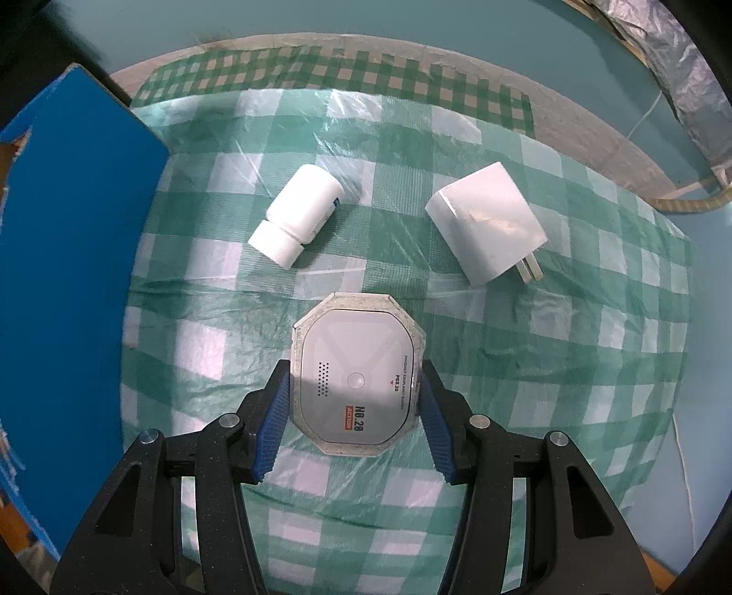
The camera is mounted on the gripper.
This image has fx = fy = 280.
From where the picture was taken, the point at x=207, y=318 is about 14.8 centimetres away.
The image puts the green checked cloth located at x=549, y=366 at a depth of 14.3 centimetres.
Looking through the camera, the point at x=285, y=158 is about 15.3 centimetres away.
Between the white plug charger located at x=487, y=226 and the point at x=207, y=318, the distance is 15.8 centimetres.
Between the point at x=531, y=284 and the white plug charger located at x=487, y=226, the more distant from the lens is the point at x=531, y=284.
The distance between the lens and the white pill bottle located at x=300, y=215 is 12.7 centimetres.
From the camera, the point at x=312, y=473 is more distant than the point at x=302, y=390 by 3.9 centimetres.
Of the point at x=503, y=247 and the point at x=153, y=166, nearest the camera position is the point at x=503, y=247.
